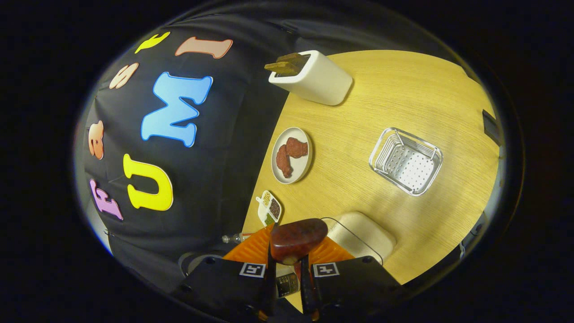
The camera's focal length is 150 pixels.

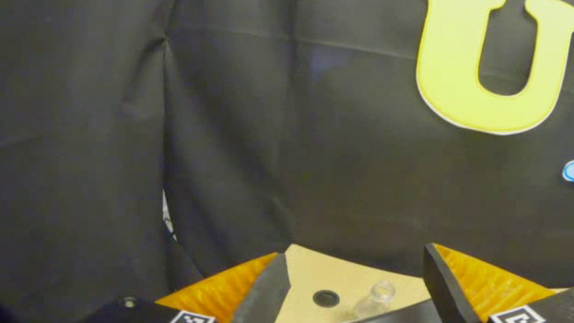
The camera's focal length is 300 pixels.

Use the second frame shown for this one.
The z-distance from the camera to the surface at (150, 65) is 59 cm.
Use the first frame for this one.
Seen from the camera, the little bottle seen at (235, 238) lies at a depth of 52 cm.
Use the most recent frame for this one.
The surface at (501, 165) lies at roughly 47 cm from the camera.
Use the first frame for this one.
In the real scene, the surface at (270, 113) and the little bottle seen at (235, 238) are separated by 69 cm, point to point.
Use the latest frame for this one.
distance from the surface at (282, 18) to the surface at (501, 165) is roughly 57 cm
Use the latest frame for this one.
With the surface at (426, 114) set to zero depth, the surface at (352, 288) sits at 13 cm.
